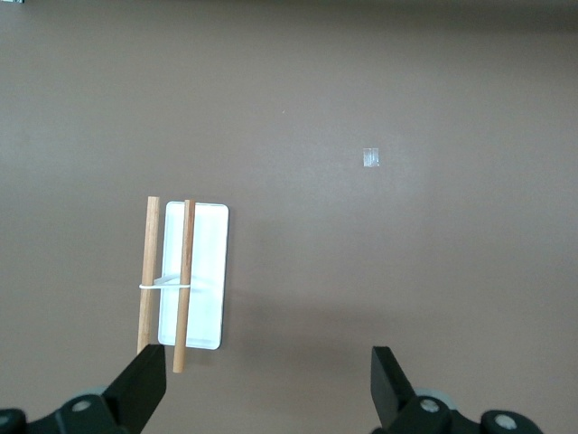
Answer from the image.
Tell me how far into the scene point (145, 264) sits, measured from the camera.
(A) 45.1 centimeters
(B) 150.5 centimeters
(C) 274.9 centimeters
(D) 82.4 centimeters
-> A
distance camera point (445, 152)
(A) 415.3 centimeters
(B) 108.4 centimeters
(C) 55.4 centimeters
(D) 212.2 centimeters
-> C
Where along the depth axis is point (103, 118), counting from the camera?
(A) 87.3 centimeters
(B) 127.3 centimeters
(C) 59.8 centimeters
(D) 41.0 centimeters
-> C
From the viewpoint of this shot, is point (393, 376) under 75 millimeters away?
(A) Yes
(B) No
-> B
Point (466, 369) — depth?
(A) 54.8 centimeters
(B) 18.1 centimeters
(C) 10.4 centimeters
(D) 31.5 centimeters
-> A
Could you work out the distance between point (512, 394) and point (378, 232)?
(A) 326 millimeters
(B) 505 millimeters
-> A
